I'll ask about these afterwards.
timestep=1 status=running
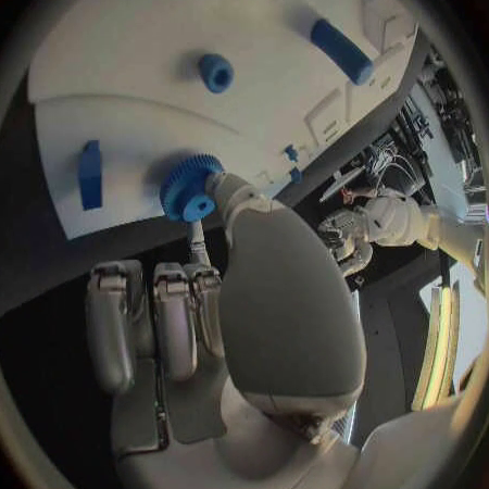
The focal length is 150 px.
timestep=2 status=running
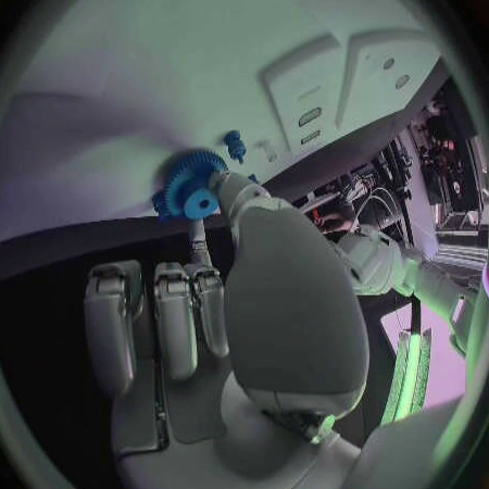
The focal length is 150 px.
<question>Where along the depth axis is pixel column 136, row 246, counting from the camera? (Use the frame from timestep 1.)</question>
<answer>The photo places pixel column 136, row 246 at a depth of 7.4in.</answer>
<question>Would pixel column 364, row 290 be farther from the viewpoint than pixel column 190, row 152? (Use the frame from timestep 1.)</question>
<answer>yes</answer>
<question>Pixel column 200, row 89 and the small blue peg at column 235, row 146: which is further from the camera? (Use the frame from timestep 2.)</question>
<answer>Between pixel column 200, row 89 and the small blue peg at column 235, row 146, the more distant from the lens is the small blue peg at column 235, row 146.</answer>
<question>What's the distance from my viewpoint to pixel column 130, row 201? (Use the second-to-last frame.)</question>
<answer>The depth of pixel column 130, row 201 is 4.4in.</answer>
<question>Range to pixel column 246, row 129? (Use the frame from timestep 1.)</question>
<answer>The z-distance from the camera to pixel column 246, row 129 is 4.7in.</answer>
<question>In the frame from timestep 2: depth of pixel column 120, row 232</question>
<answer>Pixel column 120, row 232 lies at roughly 6.0in from the camera.</answer>
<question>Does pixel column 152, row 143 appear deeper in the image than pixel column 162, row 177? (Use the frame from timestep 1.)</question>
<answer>no</answer>
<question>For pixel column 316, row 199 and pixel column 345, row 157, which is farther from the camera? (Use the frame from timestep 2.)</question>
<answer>Comparing pixel column 345, row 157 and pixel column 316, row 199, the more distant object is pixel column 316, row 199.</answer>
